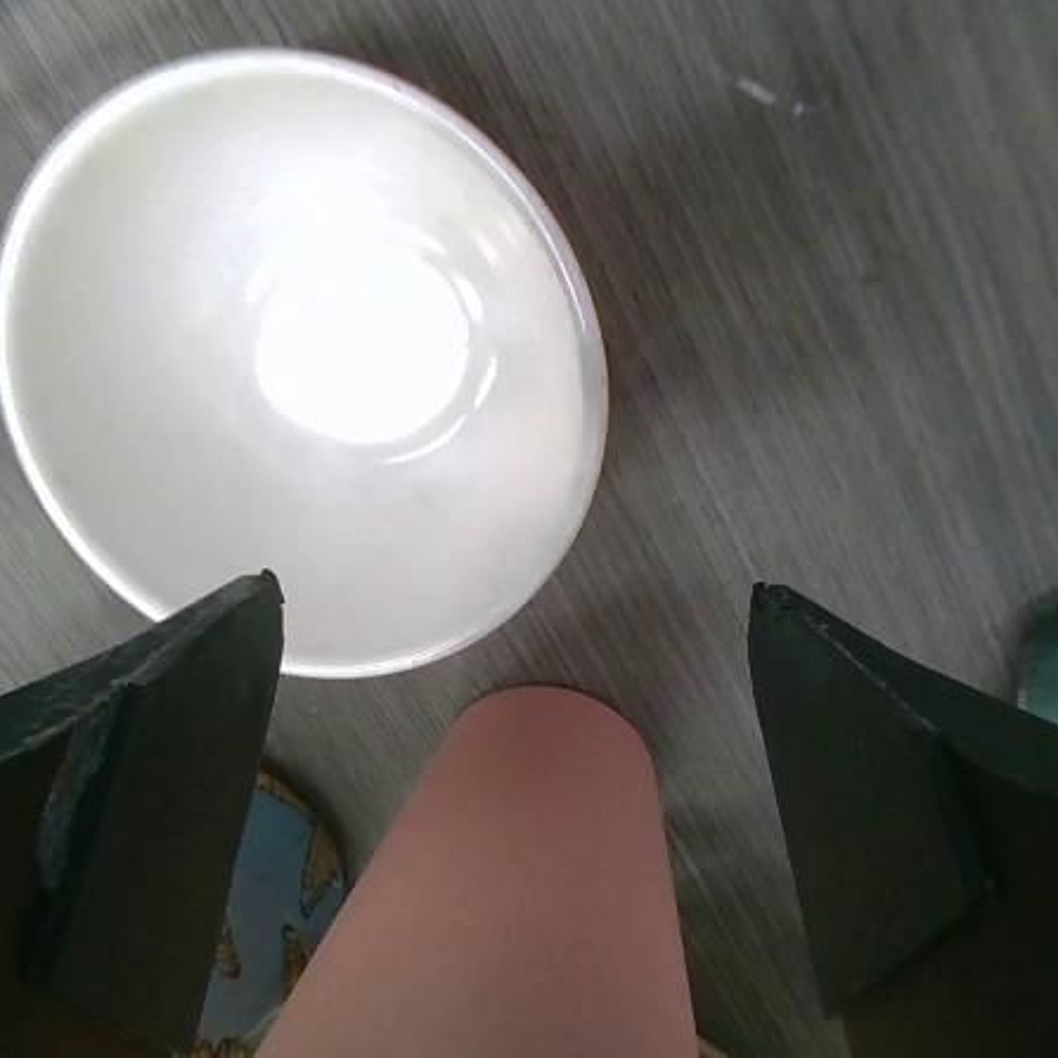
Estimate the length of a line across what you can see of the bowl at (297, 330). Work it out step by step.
Actual size ≈ 11.5 cm
Edge pixels: (3, 243), (597, 472)
Size in pixels = √((597 - 3)² + (472 - 243)²) = 637 px
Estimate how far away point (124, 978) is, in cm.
9.2
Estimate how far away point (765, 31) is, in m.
0.187
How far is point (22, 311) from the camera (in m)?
0.171
